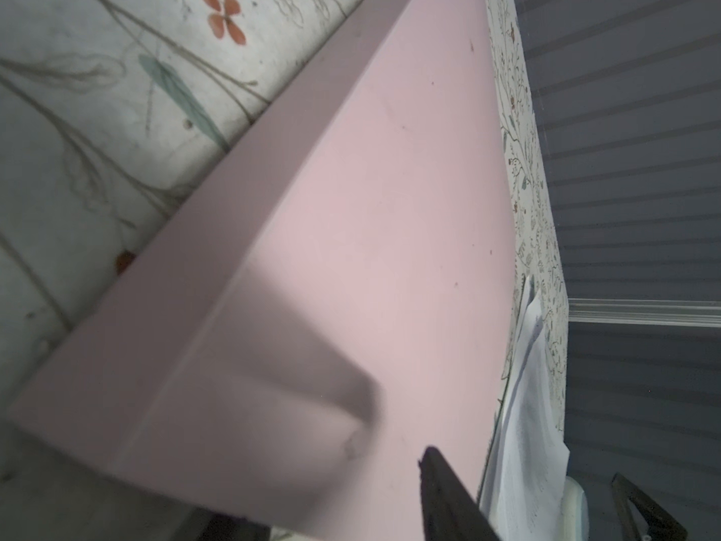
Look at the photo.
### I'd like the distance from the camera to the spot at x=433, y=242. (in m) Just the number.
0.144

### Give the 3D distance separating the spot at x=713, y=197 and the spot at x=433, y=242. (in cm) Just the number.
66.0

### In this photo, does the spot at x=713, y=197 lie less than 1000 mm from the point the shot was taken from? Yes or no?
yes

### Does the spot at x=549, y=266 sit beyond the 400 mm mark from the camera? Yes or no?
yes

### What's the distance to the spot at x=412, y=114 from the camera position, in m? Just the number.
0.135

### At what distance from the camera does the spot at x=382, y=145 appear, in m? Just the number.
0.119

